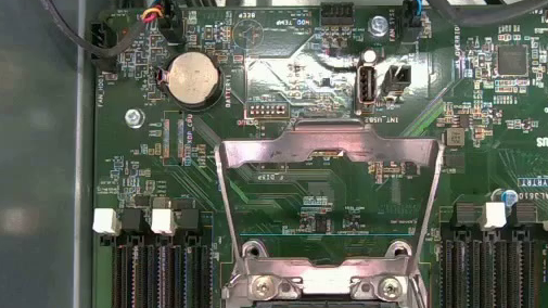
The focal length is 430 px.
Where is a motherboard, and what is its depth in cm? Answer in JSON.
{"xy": [536, 105], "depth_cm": 16.4}
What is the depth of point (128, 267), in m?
0.162
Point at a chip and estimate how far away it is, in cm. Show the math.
Position in the image: (511, 56)
Edge pixels: (512, 45), (512, 75)
Size in the image = 75 - 45 = 30 px
Physical size ≈ 1.2 cm
Depth = focal length · physical size / size in the image = 430 · 1.2 / 30 = 17.2 cm
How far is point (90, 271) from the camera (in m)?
0.163
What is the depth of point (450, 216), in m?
0.163
